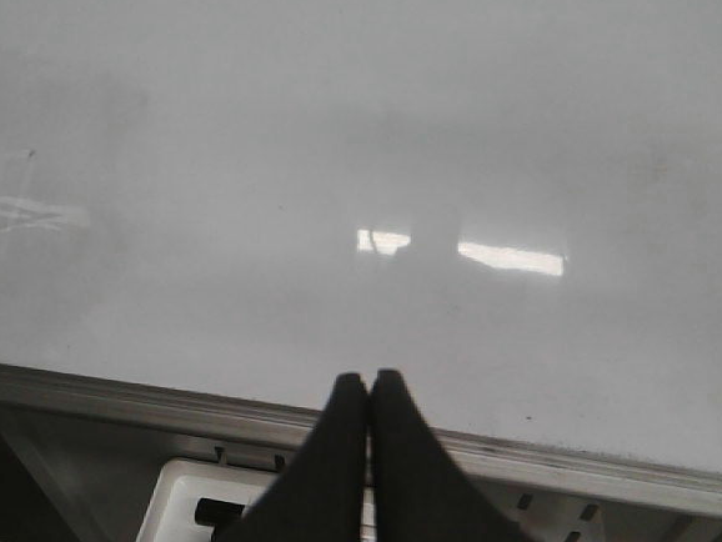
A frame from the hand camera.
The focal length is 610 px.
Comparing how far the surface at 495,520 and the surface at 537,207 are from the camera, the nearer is the surface at 495,520.
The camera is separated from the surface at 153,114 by 11 inches.
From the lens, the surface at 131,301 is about 12 inches away.
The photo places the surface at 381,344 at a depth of 11 inches.
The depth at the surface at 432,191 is 11 inches.
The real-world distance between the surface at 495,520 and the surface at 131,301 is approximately 10 inches.
